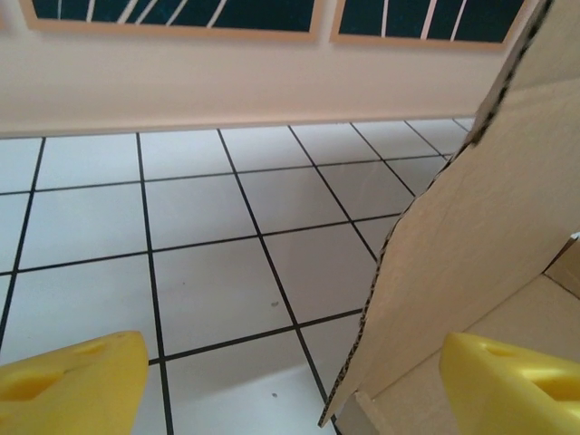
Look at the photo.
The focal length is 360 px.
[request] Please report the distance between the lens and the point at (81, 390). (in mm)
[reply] 66
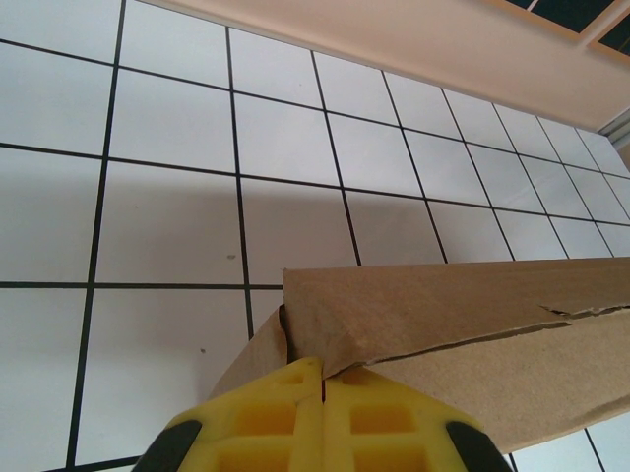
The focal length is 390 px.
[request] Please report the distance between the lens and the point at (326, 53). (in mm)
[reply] 471
